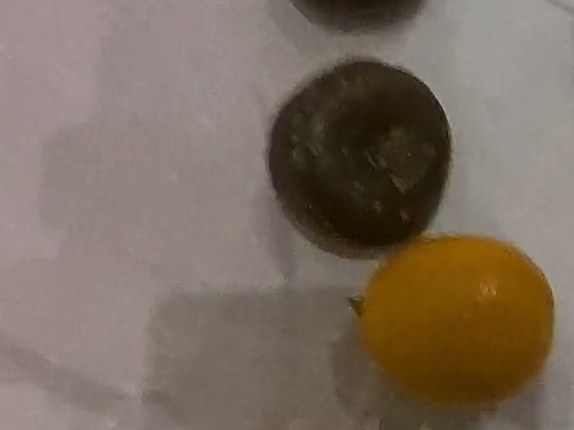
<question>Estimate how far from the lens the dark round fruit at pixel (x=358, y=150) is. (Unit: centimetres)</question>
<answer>12.9 centimetres</answer>
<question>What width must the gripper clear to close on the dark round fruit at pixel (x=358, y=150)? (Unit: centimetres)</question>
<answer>4.0 centimetres</answer>
